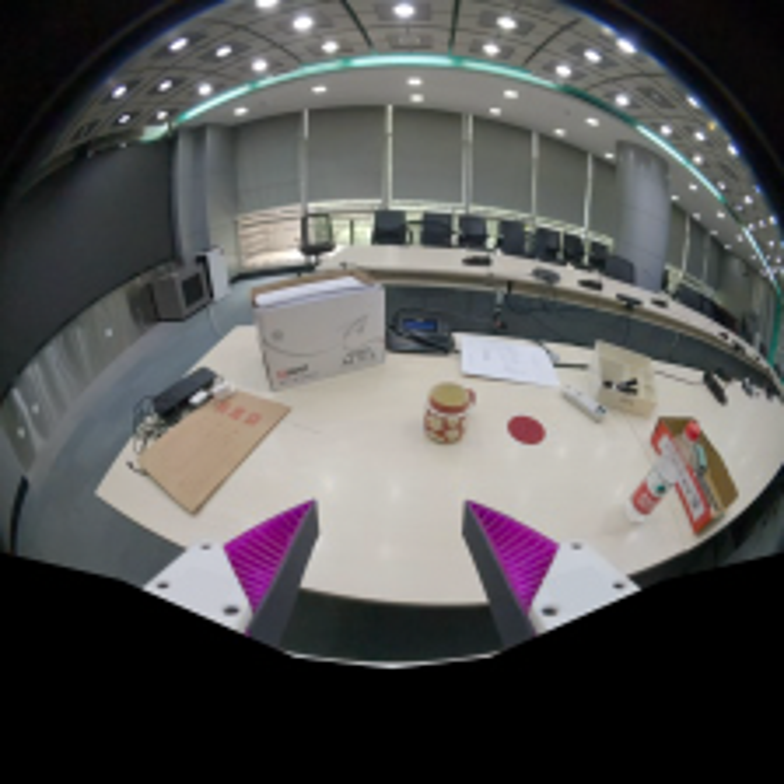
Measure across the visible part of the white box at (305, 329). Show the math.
Actual span ≈ 30.3 cm
Edge pixels: (259, 341), (382, 310)
Span in the image = √((382 - 259)² + (341 - 310)²) = 127 px
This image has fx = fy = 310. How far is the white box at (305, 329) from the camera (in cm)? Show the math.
Depth = focal length × actual span / span in the image = 310 × 30.3 / 127 = 74.0 cm
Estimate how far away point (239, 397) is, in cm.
70.2
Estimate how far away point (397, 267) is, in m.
1.847
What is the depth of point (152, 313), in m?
2.925
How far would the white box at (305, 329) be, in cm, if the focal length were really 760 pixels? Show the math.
Depth = focal length × actual span / span in the image = 760 × 30.3 / 127 = 181.3 cm
